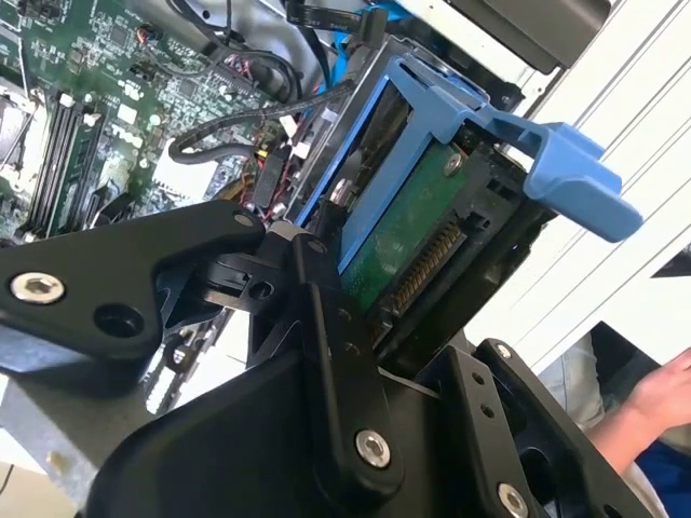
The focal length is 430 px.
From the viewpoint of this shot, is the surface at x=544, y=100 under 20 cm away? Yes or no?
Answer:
no
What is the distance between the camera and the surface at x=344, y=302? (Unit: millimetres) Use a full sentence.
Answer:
The z-distance from the camera to the surface at x=344, y=302 is 97 mm.
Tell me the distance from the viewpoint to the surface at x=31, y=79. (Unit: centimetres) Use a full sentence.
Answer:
Along the camera's viewing axis, the surface at x=31, y=79 is 34.2 cm out.
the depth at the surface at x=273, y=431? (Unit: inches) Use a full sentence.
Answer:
Relative to the camera, the surface at x=273, y=431 sits at a depth of 2.7 in.
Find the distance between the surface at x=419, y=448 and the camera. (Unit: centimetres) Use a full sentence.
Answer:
The distance between the lens and the surface at x=419, y=448 is 8.2 cm.
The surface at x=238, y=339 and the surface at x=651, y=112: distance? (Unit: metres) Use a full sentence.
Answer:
A string stretched from the surface at x=238, y=339 to the surface at x=651, y=112 would measure 0.377 m.
